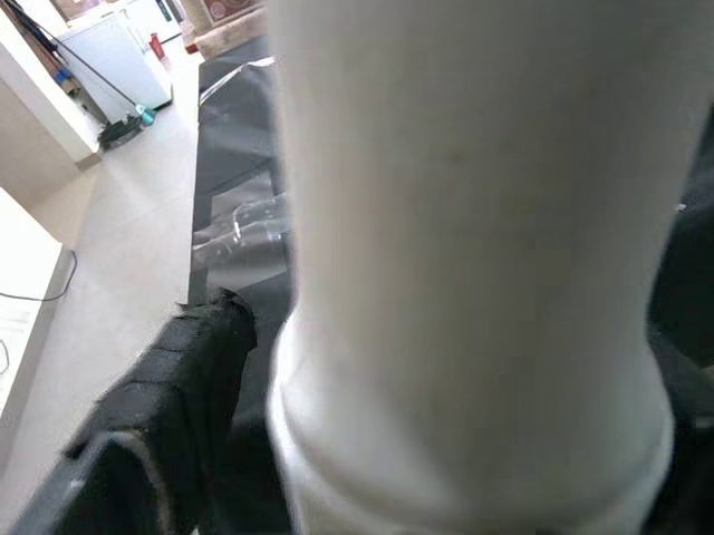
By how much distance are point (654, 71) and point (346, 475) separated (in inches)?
2.31

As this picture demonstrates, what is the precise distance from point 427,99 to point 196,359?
0.167ft

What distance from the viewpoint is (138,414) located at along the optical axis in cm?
6.0

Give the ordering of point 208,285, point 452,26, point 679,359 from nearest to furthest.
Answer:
point 452,26 → point 679,359 → point 208,285

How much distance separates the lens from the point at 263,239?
1.068 ft

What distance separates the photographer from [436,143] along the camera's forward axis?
4.9 cm

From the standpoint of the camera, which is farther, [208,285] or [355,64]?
[208,285]

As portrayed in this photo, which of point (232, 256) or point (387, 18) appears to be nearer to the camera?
point (387, 18)

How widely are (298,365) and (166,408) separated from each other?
1.8 centimetres

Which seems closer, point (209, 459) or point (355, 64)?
point (355, 64)

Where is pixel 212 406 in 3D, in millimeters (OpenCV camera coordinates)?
(-24, 22, 73)

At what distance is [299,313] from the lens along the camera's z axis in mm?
66

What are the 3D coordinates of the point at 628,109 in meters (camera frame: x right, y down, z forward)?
(0.028, -0.016, 0.047)

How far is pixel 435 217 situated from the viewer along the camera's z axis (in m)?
0.052

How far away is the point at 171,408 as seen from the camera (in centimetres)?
6.3

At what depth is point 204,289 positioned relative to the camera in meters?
0.306

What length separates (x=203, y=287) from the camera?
30.8 cm

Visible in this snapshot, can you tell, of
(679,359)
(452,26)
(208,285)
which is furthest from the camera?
(208,285)

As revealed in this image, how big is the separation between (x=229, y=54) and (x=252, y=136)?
17.10 inches

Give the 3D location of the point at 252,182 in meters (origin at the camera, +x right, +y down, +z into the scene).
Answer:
(-0.094, -0.076, 0.402)

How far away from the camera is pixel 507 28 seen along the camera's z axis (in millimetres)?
44

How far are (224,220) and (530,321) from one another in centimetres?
34.2
